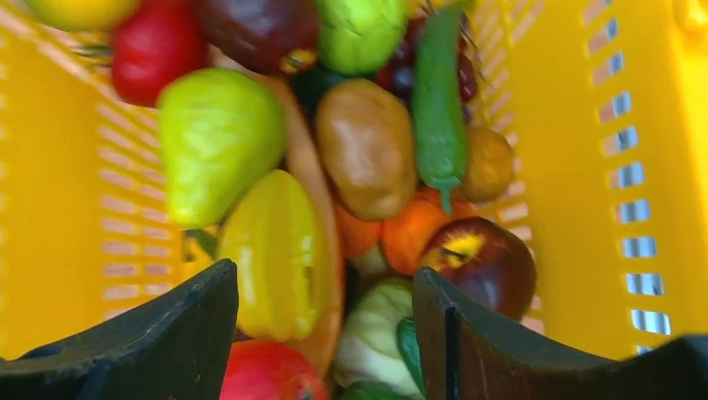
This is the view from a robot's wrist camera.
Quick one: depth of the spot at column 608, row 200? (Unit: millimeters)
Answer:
209 millimeters
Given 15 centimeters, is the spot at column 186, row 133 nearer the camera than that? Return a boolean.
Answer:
False
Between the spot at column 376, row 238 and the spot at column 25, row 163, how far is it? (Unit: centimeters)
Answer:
22.0 centimeters
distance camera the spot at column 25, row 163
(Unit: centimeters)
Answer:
21.7 centimeters
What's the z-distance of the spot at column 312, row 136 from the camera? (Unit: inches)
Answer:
11.4 inches
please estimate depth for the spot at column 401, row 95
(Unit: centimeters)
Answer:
31.9 centimeters
